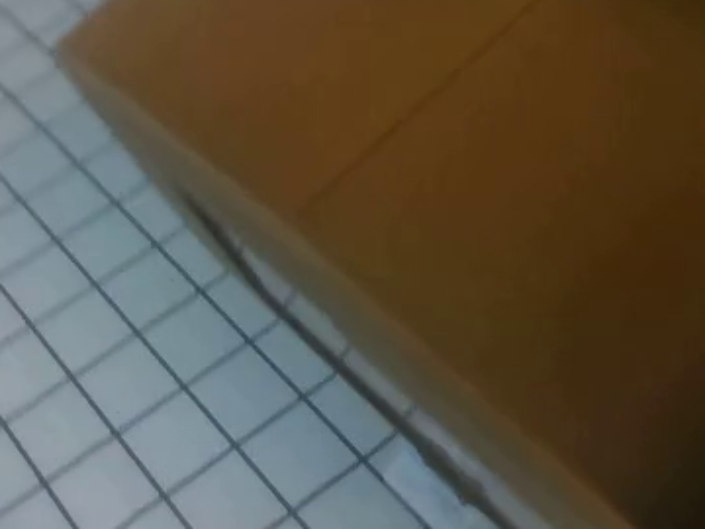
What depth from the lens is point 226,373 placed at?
58.6 centimetres

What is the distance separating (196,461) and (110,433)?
0.164 ft

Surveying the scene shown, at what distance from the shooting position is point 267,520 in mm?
524

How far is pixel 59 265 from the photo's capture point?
66.1 cm

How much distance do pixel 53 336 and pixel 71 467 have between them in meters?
0.089

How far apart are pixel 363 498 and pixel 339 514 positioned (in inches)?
0.50

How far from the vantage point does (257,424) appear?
0.561 m

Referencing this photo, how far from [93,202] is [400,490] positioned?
279 millimetres

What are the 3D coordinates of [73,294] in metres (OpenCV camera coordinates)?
(-0.152, 0.017, 0.644)

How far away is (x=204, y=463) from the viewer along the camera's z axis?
0.551m

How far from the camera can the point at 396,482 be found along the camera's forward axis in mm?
524

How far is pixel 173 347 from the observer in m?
0.605

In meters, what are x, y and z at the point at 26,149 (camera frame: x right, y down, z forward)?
(-0.202, -0.071, 0.737)

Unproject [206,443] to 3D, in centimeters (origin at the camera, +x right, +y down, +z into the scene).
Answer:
(-6.9, 8.5, 55.8)

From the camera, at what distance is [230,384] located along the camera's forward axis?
0.580m

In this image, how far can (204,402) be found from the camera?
0.576 metres
